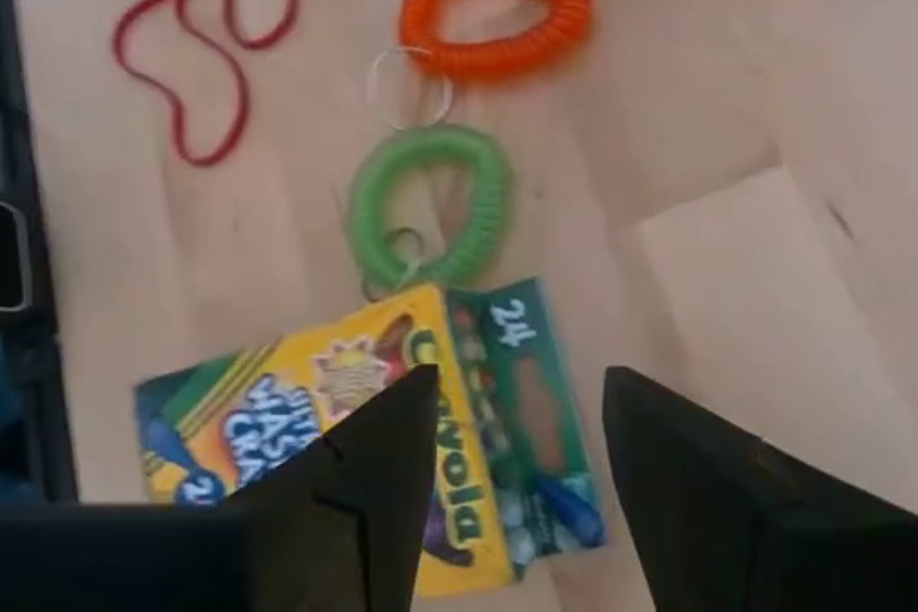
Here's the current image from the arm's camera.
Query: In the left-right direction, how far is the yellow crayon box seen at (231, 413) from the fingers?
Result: Left 7.6 centimetres.
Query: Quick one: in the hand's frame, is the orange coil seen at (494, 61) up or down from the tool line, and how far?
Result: Up 5.7 centimetres.
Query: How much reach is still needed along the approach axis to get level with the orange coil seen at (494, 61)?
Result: 8.7 centimetres.
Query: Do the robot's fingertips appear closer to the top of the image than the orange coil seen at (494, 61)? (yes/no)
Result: No.
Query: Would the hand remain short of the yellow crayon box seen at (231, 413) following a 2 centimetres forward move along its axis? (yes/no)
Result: Yes.
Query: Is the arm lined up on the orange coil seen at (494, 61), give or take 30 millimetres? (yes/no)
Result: No.
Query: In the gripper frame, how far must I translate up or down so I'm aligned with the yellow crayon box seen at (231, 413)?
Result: Down 3.2 centimetres.
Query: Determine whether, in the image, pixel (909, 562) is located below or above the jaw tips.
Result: Below.
